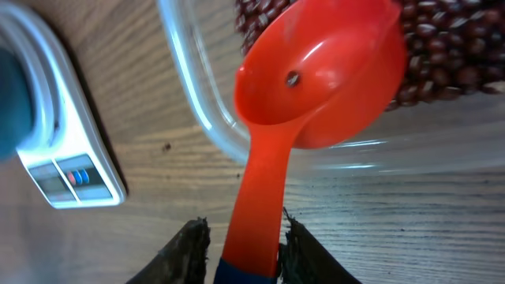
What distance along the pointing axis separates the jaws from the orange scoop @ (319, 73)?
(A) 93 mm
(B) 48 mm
(B) 48 mm
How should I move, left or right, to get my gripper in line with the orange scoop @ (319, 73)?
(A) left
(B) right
(B) right
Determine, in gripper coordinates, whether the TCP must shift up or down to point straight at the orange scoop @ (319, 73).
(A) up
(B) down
(A) up
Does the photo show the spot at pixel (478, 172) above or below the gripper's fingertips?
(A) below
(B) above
(B) above
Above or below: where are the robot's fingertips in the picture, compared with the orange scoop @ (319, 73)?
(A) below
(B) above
(A) below
